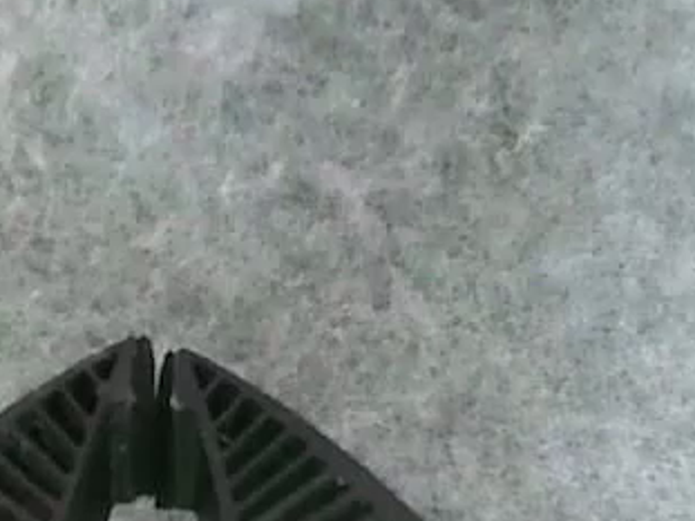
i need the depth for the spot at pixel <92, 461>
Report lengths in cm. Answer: 10.5 centimeters.
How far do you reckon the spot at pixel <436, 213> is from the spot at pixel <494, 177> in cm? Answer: 1.0 centimeters.
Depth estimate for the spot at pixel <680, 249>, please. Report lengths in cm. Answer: 15.8 centimeters.
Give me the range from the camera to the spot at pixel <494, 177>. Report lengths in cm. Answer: 14.8 centimeters.
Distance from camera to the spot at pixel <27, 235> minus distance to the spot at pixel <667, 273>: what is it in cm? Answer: -3.2 centimeters.
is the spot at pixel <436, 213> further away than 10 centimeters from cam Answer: Yes.
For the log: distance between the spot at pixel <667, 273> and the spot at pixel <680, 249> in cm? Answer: 0.4 centimeters.
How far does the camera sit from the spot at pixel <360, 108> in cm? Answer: 14.1 centimeters.
